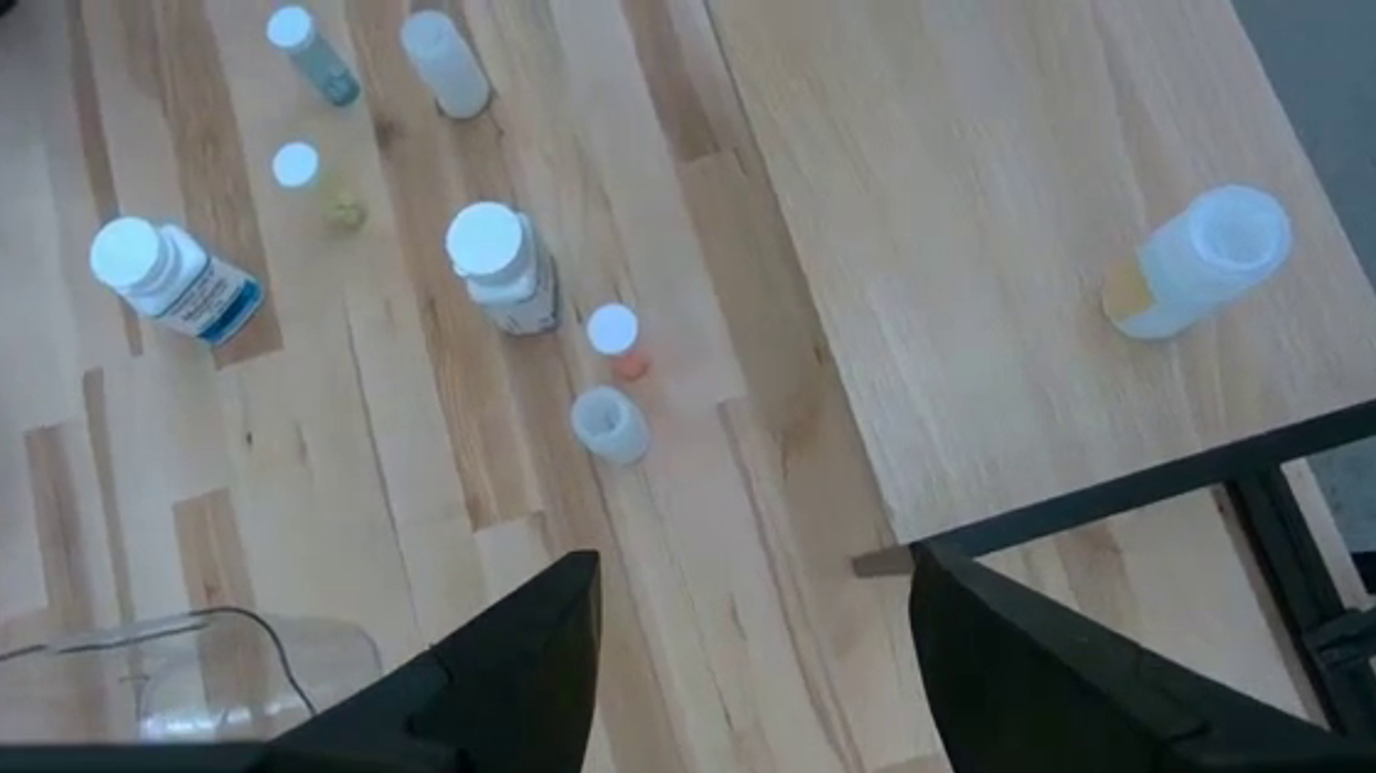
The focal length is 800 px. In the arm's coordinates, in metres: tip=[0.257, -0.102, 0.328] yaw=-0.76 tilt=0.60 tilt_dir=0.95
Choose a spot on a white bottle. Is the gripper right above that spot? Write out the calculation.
White bottle: at (151, 262)
Where the gripper would land: (759, 624)
Error right in the image ≈ -0.314 m
Error up in the image ≈ 0.183 m
Image right, in the arm's axes = (cos(yaw), sin(yaw)) = (cos(-0.76), sin(-0.76)) = (0.725, -0.689)
Image up, in the arm's axes = (-sin(yaw), cos(yaw)) = (0.689, 0.725)
Move = error right × image right + error up × image up = -0.314 × (0.725, -0.689) + 0.183 × (0.689, 0.725) = (-0.102, 0.349) m
Goal = tip + move = (0.257, -0.102) + (-0.102, 0.349) = (0.155, 0.247) m
Length of the move = √((-0.102)² + 0.349²) = 0.364 m
Lined up (within 0.02 m)? 0.364 ≥ 0.02, so no
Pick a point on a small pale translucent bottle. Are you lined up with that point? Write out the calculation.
Small pale translucent bottle: at (1212, 254)
Where the gripper would land: (759, 624)
Error right in the image ≈ 0.141 m
Error up in the image ≈ 0.108 m
Image right, in the arm's axes = (cos(yaw), sin(yaw)) = (cos(-0.76), sin(-0.76)) = (0.725, -0.689)
Image up, in the arm's axes = (-sin(yaw), cos(yaw)) = (0.689, 0.725)
Move = error right × image right + error up × image up = 0.141 × (0.725, -0.689) + 0.108 × (0.689, 0.725) = (0.177, -0.019) m
Goal = tip + move = (0.257, -0.102) + (0.177, -0.019) = (0.434, -0.121) m
Length of the move = √(0.177² + (-0.019)²) = 0.178 m
Lined up (within 0.02 m)? 0.178 ≥ 0.02, so no
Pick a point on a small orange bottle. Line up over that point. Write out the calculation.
Small orange bottle: at (611, 323)
Where the gripper would land: (759, 624)
Error right in the image ≈ -0.072 m
Error up in the image ≈ 0.150 m
Image right, in the arm's axes = (cos(yaw), sin(yaw)) = (cos(-0.76), sin(-0.76)) = (0.725, -0.689)
Image up, in the arm's axes = (-sin(yaw), cos(yaw)) = (0.689, 0.725)
Move = error right × image right + error up × image up = -0.072 × (0.725, -0.689) + 0.150 × (0.689, 0.725) = (0.051, 0.158) m
Goal = tip + move = (0.257, -0.102) + (0.051, 0.158) = (0.308, 0.056) m
Length of the move = √(0.051² + 0.158²) = 0.166 m
Lined up before moving (within 0.02 m)? 0.166 ≥ 0.02, so no
